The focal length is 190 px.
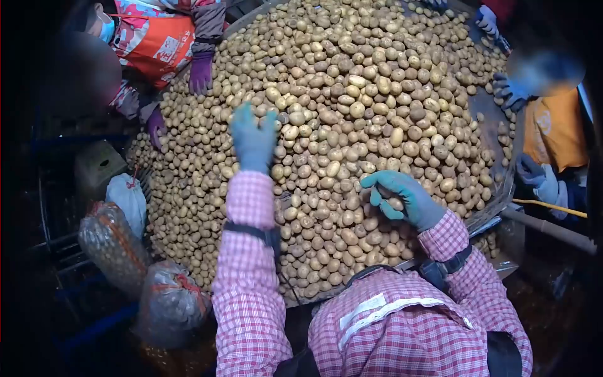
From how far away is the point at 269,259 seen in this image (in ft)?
1.09

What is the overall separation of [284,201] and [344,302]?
1.125 ft

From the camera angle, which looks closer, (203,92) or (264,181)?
(264,181)

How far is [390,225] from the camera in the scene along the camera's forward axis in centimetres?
43.5

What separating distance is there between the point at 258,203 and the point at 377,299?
0.24 meters

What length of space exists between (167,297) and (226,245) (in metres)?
0.46

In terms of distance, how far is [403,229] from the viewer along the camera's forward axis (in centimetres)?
43.3

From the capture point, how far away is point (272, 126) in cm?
38.1

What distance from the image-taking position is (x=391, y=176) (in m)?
0.32

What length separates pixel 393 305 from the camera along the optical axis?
17.0 cm

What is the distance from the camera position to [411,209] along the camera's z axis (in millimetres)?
314

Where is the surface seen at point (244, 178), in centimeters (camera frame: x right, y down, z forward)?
(-11.3, -3.2, 33.0)

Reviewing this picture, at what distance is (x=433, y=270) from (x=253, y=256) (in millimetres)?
330

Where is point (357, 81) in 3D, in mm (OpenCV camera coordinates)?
(115, -268, 384)

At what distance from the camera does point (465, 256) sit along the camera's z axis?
0.26 metres

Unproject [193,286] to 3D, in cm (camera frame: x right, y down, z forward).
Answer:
(-41.4, 32.8, 55.7)

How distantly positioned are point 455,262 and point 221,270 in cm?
41.8

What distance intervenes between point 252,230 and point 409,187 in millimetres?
281

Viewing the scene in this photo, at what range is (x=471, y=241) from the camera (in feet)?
1.64
